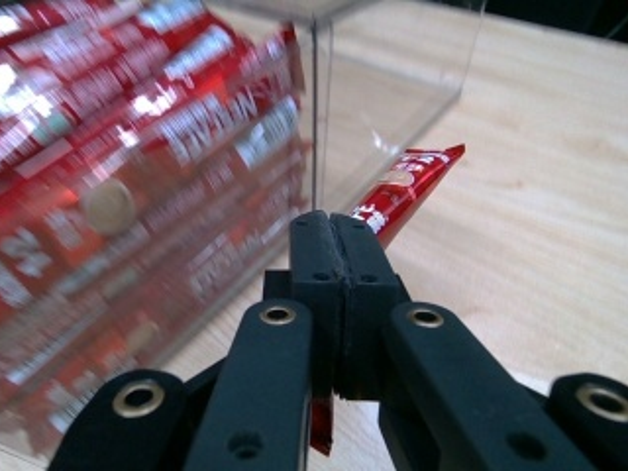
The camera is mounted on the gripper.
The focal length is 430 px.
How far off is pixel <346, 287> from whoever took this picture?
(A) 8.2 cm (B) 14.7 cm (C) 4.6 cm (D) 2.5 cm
(A)
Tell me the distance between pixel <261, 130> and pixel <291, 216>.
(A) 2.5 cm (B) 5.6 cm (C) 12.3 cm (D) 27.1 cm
(B)
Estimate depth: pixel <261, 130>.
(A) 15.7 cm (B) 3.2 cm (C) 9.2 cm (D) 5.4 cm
(A)
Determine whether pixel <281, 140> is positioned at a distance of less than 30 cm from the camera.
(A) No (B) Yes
(B)
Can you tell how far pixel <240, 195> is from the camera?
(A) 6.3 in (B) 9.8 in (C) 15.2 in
(A)
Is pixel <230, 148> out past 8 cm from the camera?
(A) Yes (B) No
(A)
